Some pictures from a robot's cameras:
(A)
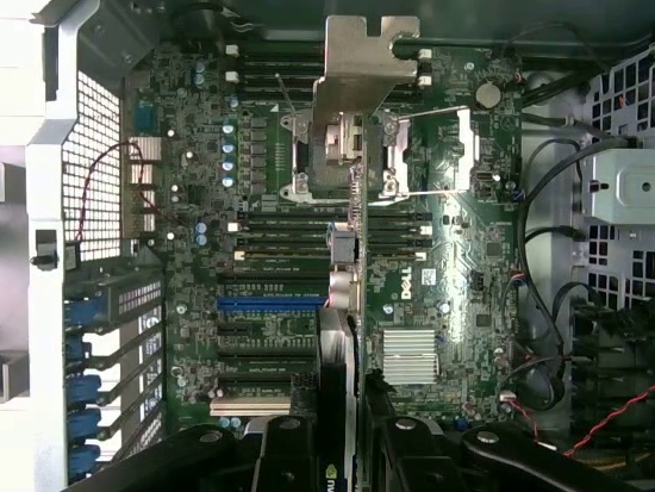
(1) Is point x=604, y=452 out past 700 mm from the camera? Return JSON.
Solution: {"answer": false}
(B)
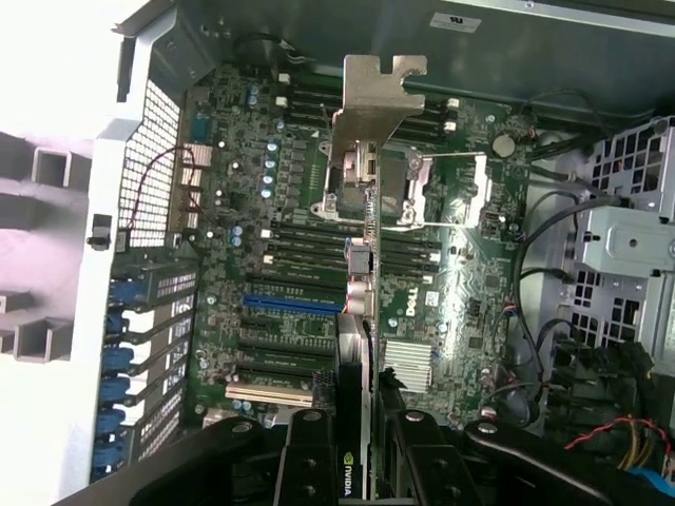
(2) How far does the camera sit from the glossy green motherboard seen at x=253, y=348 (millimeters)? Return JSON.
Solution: {"answer_mm": 371}
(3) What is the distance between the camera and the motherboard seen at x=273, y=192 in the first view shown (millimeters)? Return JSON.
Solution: {"answer_mm": 370}
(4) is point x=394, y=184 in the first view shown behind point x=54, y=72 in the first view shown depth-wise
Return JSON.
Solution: {"answer": true}
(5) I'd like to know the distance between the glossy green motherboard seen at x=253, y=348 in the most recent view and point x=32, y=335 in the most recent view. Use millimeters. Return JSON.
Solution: {"answer_mm": 189}
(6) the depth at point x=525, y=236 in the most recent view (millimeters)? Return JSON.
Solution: {"answer_mm": 378}
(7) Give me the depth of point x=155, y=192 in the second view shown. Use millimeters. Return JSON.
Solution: {"answer_mm": 301}
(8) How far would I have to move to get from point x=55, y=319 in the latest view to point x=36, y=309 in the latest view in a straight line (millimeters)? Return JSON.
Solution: {"answer_mm": 24}
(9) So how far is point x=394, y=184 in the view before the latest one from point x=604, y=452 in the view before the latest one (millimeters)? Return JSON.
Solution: {"answer_mm": 234}
